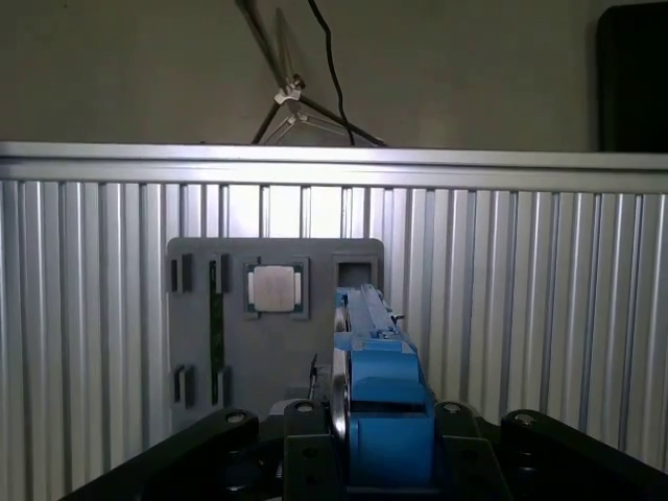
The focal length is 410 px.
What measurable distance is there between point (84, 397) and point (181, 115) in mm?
979

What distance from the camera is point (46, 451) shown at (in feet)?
1.35

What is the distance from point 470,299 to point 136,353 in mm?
335

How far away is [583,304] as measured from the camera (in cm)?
39.5

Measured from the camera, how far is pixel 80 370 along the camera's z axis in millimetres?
407

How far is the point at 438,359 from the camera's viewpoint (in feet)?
1.31

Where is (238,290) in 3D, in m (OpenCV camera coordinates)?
(-0.093, 0.036, 0.389)

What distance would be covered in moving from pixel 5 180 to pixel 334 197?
0.32m

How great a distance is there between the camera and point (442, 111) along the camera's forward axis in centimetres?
118.4

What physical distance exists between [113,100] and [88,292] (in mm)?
1020

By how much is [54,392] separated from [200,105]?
0.98 m

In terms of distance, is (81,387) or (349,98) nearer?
(81,387)

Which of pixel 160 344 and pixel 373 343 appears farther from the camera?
pixel 160 344

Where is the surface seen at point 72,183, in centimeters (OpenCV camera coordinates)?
(-25.8, -6.8, 39.6)

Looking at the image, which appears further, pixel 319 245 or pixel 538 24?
pixel 538 24

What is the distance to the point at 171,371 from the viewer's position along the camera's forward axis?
15.09 inches

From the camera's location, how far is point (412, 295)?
39.7 centimetres

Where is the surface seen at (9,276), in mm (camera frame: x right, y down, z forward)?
(-325, 23, 403)

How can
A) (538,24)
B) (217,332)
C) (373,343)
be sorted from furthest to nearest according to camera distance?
1. (538,24)
2. (217,332)
3. (373,343)

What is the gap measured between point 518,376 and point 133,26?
135.0cm

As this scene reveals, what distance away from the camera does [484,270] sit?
39.5 centimetres

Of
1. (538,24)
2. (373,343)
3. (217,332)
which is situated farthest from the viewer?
(538,24)

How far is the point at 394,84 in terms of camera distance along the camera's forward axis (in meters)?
1.18
